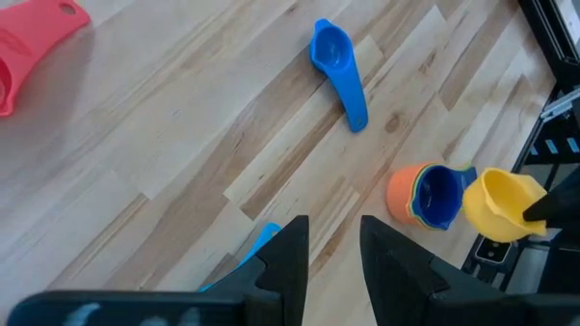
(1) Which horizontal and vertical shift centers the end effector on the red measuring cup in cm?
Solution: 21.6 to the left; 8.5 up
(2) How far must the end effector move forward until its tips are level with the red measuring cup in cm?
Solution: 16.4
